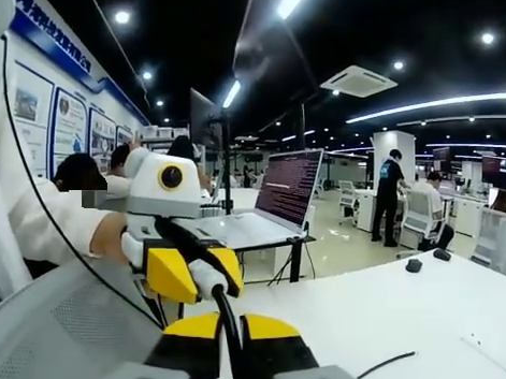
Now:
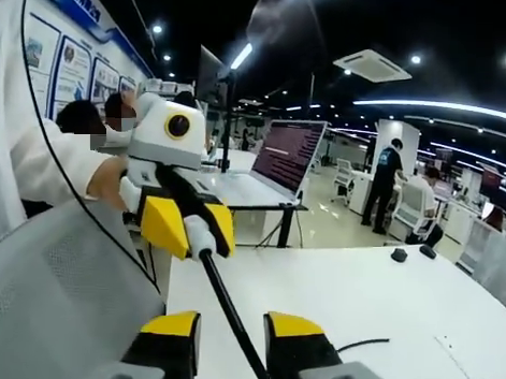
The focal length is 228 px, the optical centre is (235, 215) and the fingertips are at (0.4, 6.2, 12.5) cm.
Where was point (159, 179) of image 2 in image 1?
[159, 231]
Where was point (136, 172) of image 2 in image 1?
[136, 227]
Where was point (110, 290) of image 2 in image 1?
[122, 341]
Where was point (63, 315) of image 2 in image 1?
[76, 369]
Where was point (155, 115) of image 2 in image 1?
[147, 170]
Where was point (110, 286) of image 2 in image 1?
[122, 337]
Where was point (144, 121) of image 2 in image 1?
[137, 177]
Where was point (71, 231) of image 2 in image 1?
[77, 289]
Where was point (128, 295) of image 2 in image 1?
[141, 347]
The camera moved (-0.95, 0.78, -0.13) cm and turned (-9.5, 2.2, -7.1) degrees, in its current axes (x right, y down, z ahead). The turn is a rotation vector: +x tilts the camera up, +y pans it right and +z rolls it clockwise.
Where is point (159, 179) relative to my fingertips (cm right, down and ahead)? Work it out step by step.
In image 1: (159, 231)
Lens distortion: small
Corrected for the turn = (159, 231) rotated by (9.5, -2.2, 7.1) degrees = (150, 183)
Disparity in x = 150 - 159 = -9 px, too small to triangulate
Depth ≈ 19.6 cm
Right of the camera ≈ -6.8 cm
Down from the camera ≈ -3.2 cm
Offset = (right, down, depth) - fingertips = (-6.8, -3.2, 19.6) - (0.4, 6.2, 12.5) = (-7.2, -9.4, 7.1) cm
Between the fingers? no
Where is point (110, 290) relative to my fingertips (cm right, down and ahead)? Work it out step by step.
In image 1: (122, 341)
Lens distortion: too large to triangulate
Depth ≈ 26.5 cm
Right of the camera ≈ -17.1 cm
Down from the camera ≈ 10.3 cm
Offset = (right, down, depth) - fingertips = (-17.1, 10.3, 26.5) - (0.4, 6.2, 12.5) = (-17.5, 4.1, 14.0) cm
Between the fingers? no
